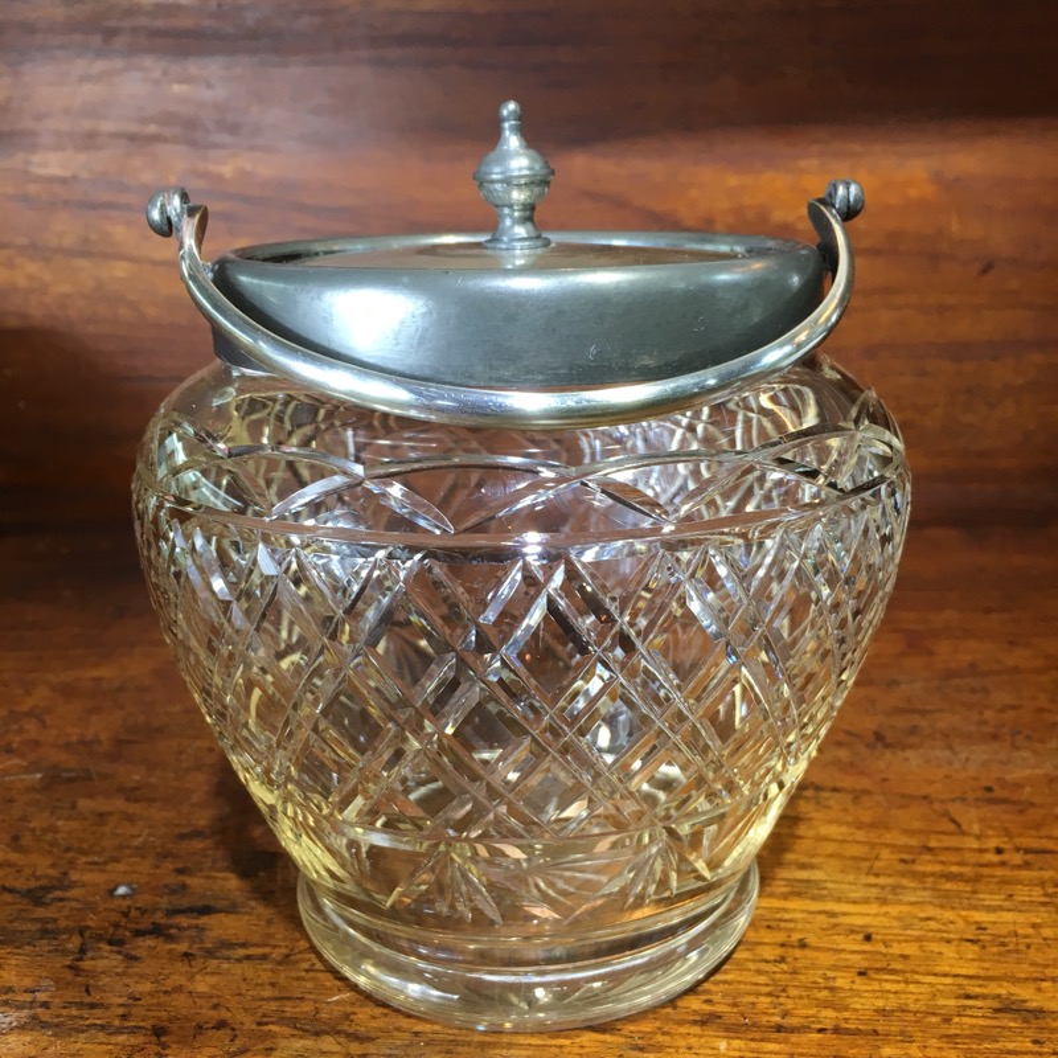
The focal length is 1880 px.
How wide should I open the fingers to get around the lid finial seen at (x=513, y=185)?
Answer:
Somewhere near 0.015 m.
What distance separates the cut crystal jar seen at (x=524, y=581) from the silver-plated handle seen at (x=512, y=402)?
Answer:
Estimated: 0.042 m.
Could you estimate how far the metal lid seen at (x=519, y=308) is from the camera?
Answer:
I'd say 0.329 m.
